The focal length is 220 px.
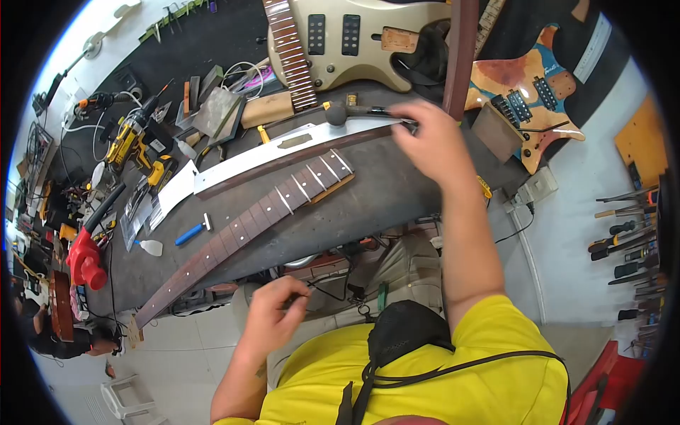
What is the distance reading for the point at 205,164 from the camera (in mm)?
440

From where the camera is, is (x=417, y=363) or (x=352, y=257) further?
(x=352, y=257)

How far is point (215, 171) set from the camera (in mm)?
406

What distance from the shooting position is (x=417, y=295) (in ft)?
1.639

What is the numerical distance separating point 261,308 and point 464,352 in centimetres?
27.5

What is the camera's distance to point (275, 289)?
0.956 ft

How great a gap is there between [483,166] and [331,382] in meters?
0.520

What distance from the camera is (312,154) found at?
0.417 metres

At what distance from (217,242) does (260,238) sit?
0.087 metres

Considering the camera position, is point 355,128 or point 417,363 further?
point 355,128

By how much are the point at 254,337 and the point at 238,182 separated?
308 mm

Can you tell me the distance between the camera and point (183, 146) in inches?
16.44

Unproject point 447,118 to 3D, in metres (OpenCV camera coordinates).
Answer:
(0.142, -0.139, 0.240)

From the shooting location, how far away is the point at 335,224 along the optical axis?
385 mm

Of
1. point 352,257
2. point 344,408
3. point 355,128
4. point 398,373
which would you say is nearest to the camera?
point 344,408

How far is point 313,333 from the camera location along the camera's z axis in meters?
0.484

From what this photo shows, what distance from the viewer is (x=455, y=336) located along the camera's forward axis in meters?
0.267

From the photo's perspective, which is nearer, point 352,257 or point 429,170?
point 429,170

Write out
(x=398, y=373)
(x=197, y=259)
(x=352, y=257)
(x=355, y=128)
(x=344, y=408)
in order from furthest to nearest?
(x=352, y=257)
(x=355, y=128)
(x=197, y=259)
(x=398, y=373)
(x=344, y=408)

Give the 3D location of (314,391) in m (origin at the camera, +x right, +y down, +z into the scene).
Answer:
(-0.036, 0.229, 0.232)

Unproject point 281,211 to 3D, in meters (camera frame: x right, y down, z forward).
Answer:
(-0.103, -0.021, 0.370)

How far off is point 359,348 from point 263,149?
0.424 metres

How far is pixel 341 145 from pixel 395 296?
38.5 cm
